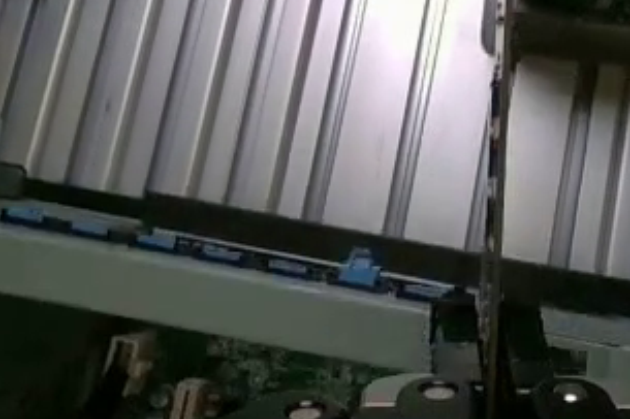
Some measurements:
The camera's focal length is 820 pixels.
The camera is 38.3 cm above the table.
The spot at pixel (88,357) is 3.0 cm above the table.
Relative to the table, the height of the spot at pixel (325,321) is 16.3 cm.
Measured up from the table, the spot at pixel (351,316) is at 16.3 cm.
